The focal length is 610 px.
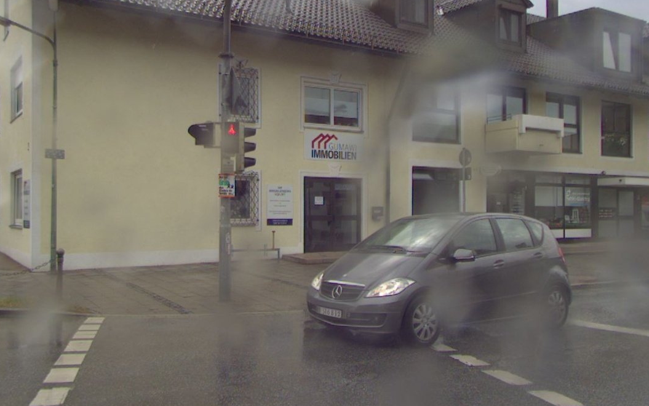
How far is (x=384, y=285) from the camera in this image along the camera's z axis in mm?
7828

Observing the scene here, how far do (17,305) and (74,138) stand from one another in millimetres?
5707

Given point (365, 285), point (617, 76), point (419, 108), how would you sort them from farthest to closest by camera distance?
point (617, 76), point (419, 108), point (365, 285)

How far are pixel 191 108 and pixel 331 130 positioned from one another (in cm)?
454

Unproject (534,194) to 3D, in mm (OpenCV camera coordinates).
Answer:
(7857, -308, 24246)

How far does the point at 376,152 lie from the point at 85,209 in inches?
361

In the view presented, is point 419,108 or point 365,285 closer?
point 365,285

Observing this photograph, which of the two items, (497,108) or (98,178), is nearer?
(98,178)

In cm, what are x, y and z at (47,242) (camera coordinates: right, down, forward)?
(-633, 87, 1315)

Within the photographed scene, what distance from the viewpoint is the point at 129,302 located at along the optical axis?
570 inches

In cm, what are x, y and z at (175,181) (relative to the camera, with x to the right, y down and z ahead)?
(-385, -54, 1521)

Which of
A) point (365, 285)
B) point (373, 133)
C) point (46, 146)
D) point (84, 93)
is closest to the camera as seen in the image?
point (365, 285)

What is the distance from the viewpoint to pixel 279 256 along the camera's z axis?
16.6 metres

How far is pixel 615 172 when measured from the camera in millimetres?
25267

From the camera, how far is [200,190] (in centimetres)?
1564

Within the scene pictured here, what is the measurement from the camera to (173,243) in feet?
49.7

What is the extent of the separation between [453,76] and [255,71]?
7.81 meters

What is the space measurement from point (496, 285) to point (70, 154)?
33.1 feet

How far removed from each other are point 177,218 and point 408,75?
9.30 m

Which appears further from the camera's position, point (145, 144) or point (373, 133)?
point (373, 133)

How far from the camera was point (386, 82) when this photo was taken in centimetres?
1946

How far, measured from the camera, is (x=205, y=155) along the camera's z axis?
51.6 ft

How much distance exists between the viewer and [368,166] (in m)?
19.0
